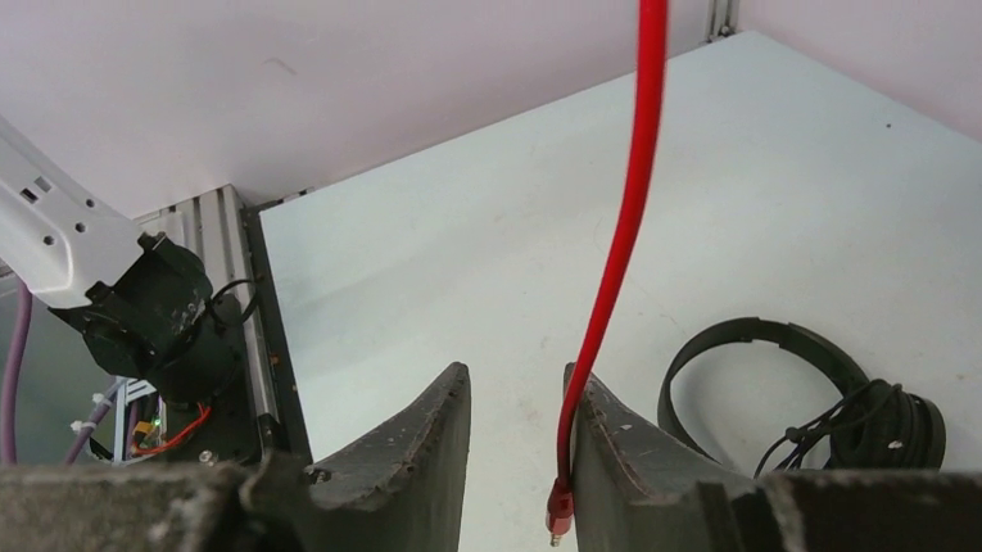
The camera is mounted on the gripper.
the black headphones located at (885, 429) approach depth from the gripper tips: 6.3 cm
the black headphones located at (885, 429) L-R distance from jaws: right by 21.0 cm
